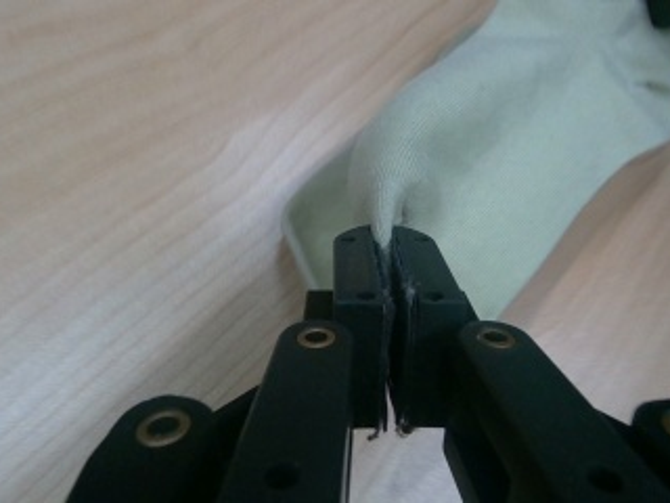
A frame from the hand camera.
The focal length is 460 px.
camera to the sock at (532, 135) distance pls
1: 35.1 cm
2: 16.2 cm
2
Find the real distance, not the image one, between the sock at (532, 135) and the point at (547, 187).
2.0 cm
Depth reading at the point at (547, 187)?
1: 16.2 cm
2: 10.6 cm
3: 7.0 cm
1
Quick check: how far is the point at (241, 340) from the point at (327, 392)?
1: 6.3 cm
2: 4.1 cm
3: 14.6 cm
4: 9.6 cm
4
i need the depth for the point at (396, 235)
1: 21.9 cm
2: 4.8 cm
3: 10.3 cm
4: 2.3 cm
3
